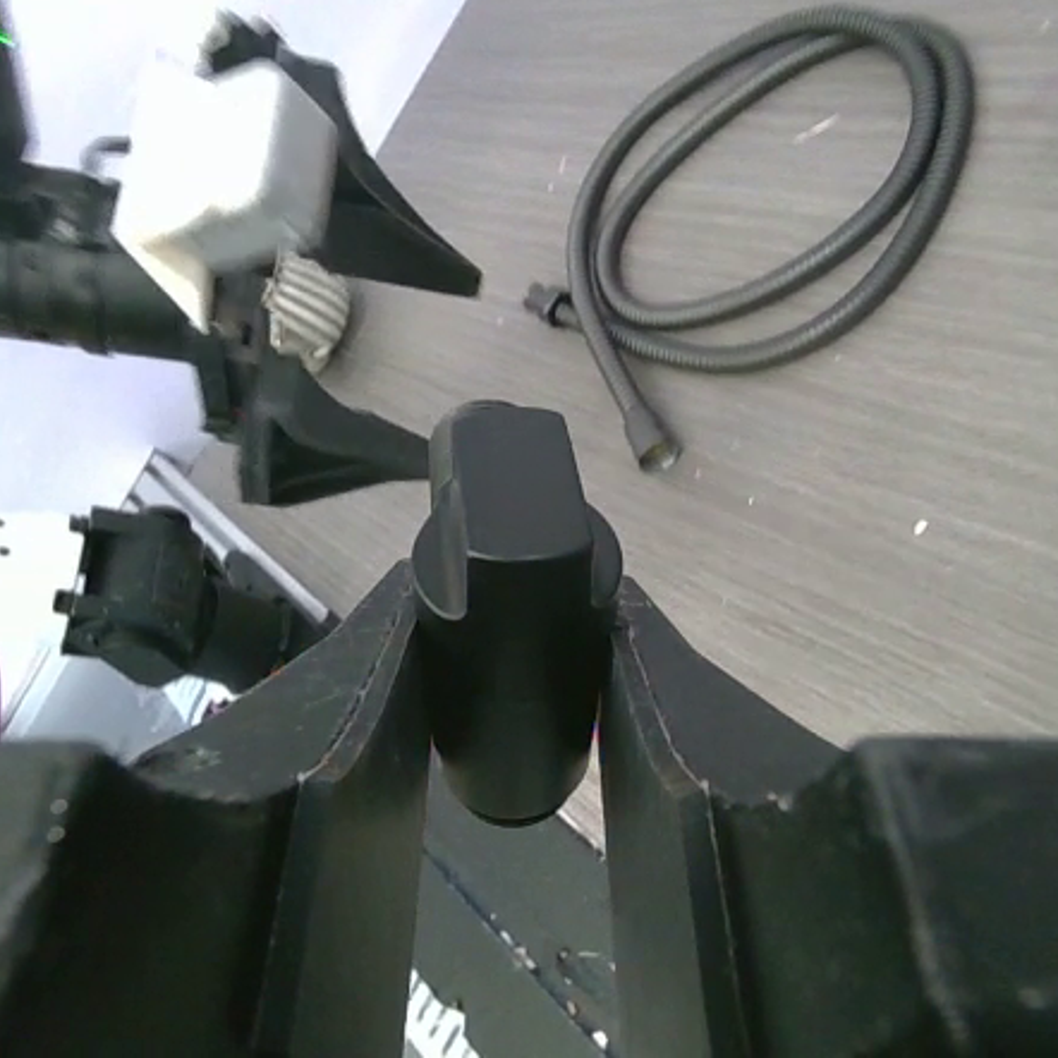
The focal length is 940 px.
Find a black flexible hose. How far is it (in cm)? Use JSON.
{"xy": [616, 321], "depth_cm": 52.2}
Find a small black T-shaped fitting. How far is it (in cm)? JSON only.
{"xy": [515, 561], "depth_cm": 9.7}
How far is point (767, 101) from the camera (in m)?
0.528
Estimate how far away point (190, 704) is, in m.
0.653
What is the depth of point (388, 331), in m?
0.679
